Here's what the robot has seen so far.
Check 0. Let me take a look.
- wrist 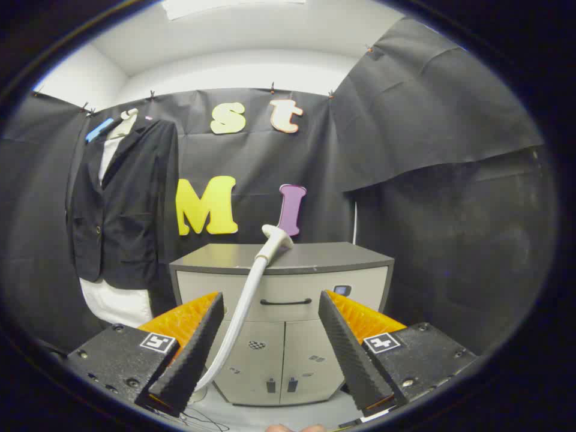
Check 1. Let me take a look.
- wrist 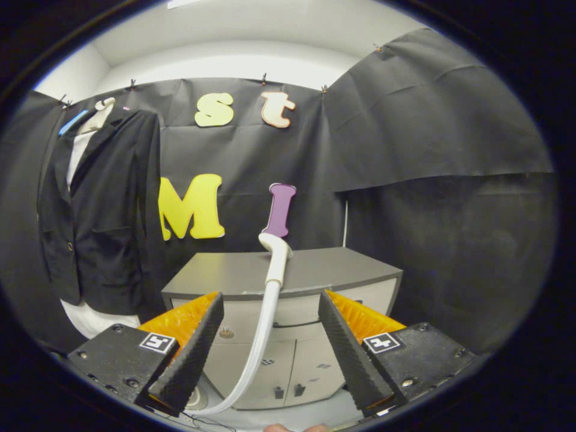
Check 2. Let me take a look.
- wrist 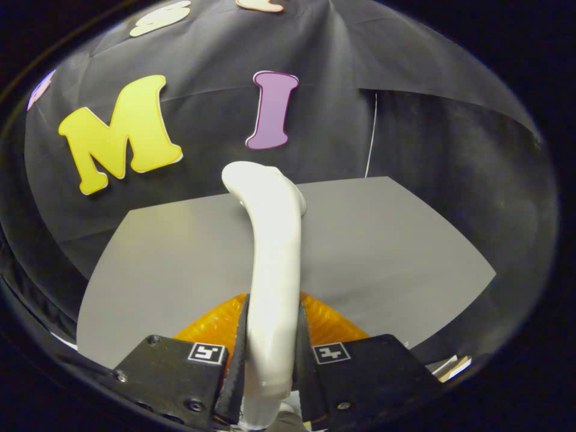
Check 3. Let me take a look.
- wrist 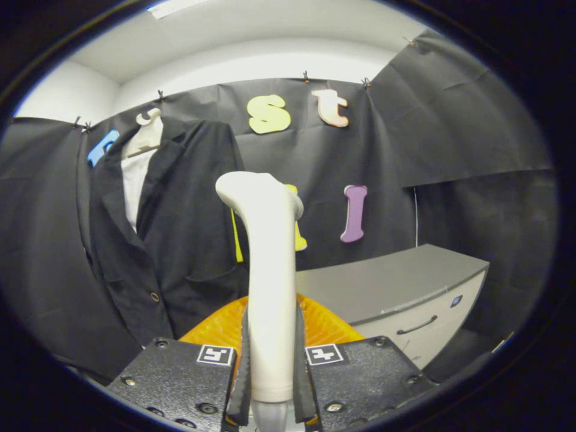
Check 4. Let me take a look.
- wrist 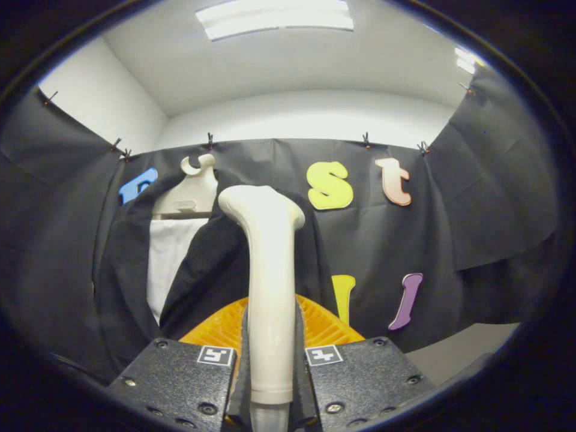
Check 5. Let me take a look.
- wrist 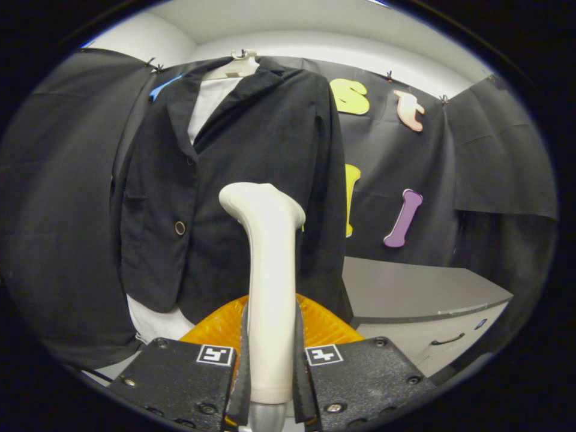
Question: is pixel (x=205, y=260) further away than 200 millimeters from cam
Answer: Yes

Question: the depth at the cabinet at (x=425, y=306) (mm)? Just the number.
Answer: 227

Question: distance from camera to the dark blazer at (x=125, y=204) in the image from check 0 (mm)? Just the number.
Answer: 399

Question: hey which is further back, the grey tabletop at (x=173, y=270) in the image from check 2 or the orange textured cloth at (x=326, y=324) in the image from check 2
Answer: grey tabletop

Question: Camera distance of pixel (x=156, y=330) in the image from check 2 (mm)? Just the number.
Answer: 103

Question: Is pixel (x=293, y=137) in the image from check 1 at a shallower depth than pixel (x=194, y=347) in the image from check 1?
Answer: No

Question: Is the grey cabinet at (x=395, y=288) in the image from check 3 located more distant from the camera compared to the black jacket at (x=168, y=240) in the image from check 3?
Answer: Yes

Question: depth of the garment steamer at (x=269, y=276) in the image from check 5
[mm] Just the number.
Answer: 115

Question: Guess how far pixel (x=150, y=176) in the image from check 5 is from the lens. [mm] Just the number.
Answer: 263

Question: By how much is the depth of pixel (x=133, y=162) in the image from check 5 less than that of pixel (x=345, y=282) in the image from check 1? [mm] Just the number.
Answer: 99

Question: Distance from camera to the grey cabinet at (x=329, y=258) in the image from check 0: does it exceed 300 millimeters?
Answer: Yes

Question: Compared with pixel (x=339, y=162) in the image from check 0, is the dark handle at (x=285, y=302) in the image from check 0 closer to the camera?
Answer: Yes

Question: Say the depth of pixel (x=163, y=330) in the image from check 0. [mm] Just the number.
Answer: 70

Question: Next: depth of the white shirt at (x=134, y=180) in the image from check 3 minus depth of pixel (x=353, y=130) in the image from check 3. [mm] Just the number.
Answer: -532

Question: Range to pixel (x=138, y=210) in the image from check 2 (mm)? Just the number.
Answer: 268

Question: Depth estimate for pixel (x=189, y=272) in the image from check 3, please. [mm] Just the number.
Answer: 303

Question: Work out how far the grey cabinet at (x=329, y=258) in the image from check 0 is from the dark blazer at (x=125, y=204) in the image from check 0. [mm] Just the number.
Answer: 585

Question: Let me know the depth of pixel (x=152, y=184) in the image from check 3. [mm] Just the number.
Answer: 292

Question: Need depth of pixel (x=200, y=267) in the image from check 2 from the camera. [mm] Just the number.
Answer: 172

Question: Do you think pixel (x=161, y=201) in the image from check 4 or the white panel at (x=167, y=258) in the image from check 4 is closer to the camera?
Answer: white panel at (x=167, y=258) in the image from check 4

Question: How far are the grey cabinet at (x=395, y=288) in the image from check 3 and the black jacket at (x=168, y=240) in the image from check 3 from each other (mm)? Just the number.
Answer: 495

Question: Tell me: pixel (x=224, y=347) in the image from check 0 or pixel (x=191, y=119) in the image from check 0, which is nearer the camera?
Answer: pixel (x=224, y=347) in the image from check 0

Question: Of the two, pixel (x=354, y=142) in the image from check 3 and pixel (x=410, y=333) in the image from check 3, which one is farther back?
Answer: pixel (x=354, y=142) in the image from check 3

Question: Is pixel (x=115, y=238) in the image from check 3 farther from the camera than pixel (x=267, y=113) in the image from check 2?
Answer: No

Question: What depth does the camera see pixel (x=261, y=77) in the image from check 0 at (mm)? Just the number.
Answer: 943

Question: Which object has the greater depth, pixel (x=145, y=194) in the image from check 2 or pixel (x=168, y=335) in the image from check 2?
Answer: pixel (x=145, y=194) in the image from check 2

